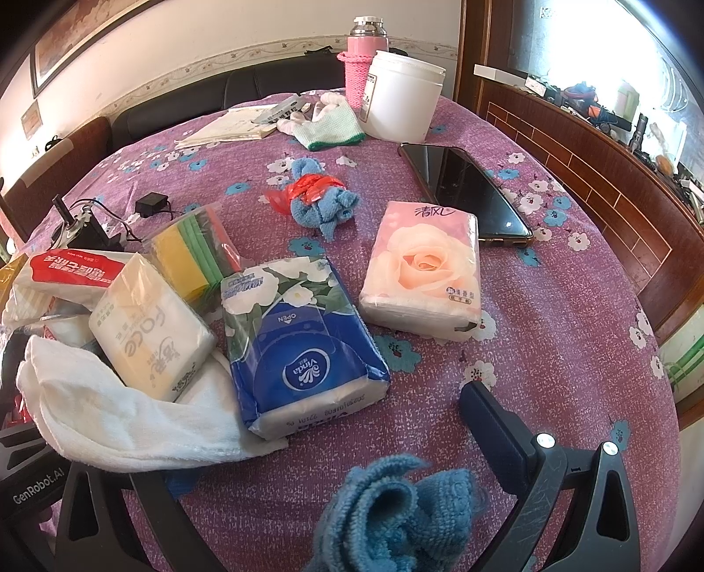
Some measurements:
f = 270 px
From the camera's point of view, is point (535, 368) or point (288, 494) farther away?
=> point (535, 368)
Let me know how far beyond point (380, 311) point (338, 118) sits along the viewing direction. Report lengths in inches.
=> around 4.9 inches
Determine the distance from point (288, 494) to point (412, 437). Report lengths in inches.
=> around 2.2 inches
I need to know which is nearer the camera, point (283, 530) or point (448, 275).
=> point (283, 530)
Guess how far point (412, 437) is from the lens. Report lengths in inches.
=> around 3.9 inches
